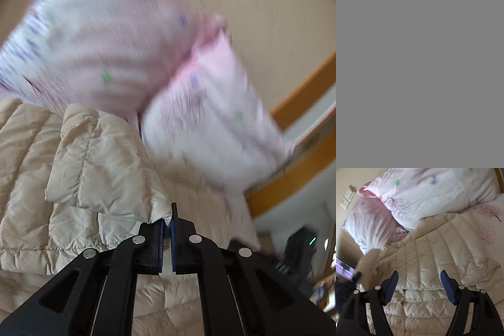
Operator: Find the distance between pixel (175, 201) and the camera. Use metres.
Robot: 0.326m.
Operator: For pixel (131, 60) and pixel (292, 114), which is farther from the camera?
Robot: The farther one is pixel (292, 114).
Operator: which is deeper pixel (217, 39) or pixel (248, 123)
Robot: Pixel (248, 123), by depth.
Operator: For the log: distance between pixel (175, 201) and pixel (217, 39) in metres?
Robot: Around 0.369m.
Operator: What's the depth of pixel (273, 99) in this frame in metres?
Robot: It's roughly 0.491m from the lens.
